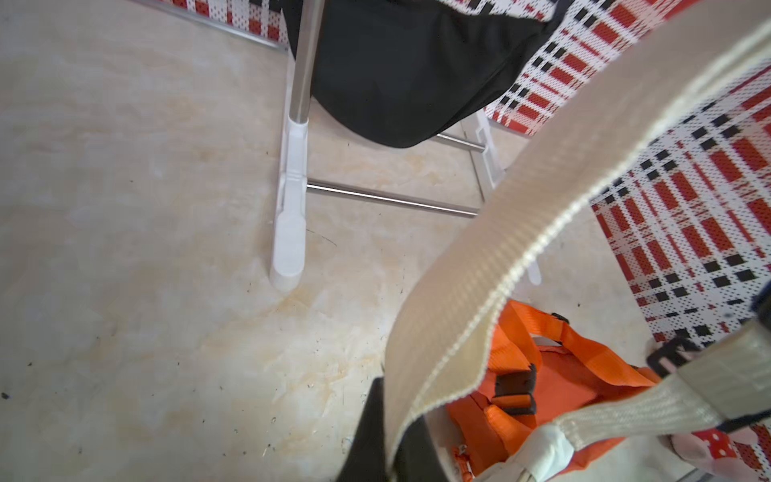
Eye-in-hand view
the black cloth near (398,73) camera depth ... 0.308 meters.
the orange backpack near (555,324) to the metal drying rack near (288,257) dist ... 0.403 meters.
